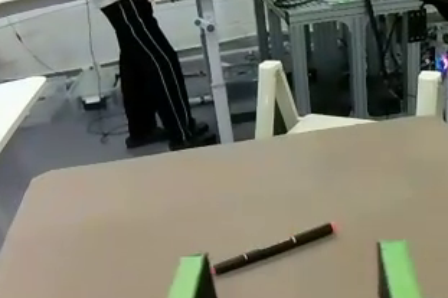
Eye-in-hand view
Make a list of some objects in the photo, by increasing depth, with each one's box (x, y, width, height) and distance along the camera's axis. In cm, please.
1. dark red pen: [213, 223, 123, 53]; 51.5 cm
2. white chair: [255, 60, 117, 80]; 121.9 cm

